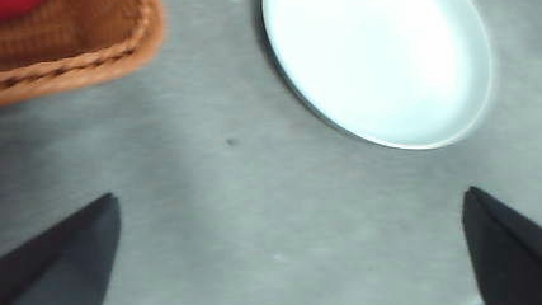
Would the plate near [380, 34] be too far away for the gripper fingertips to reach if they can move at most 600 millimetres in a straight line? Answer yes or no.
No.
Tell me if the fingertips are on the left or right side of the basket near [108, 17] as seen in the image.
right
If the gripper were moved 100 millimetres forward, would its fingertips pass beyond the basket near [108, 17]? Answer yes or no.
No.
